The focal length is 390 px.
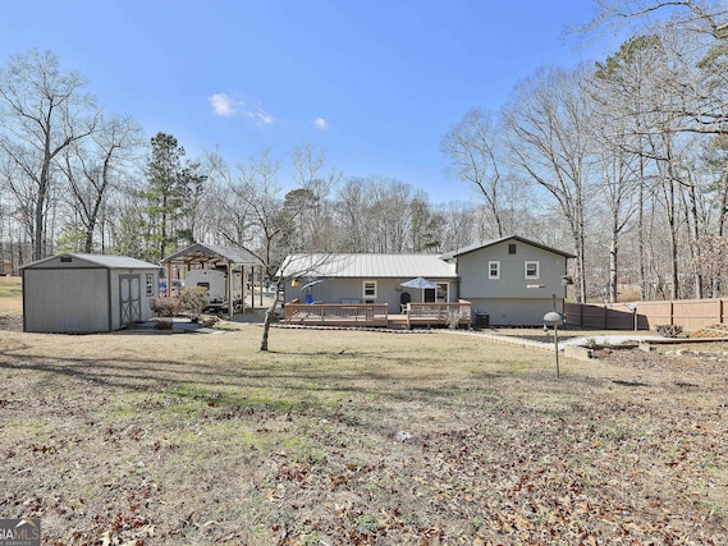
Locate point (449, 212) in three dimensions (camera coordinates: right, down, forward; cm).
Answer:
(1012, -709, 4604)

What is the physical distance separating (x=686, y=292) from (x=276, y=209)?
3292 cm

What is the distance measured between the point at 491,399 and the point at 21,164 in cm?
3411

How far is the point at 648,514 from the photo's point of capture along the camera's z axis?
127 inches

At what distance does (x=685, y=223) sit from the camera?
2583 centimetres

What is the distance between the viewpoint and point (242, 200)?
1090cm

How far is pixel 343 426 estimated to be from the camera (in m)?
5.09

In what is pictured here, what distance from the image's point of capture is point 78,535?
2.89 meters

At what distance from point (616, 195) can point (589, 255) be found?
21004 millimetres

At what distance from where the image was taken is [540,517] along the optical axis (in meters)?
3.21

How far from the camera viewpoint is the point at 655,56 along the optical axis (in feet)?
25.7

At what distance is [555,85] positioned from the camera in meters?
25.1

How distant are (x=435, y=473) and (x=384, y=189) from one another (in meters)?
40.6

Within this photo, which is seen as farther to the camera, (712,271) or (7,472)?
(712,271)

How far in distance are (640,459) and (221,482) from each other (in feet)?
14.3

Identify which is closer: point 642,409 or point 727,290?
point 642,409

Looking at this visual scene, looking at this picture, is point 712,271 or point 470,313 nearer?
point 712,271

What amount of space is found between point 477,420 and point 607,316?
64.5 feet

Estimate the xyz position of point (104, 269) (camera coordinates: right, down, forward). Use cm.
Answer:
(-955, -14, 1450)

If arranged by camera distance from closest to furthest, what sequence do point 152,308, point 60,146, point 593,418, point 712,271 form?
point 593,418, point 712,271, point 152,308, point 60,146

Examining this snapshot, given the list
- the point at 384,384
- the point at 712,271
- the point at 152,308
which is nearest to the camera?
the point at 384,384

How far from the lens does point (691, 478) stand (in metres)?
3.80

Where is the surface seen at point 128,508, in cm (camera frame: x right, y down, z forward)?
(-191, 191, 320)
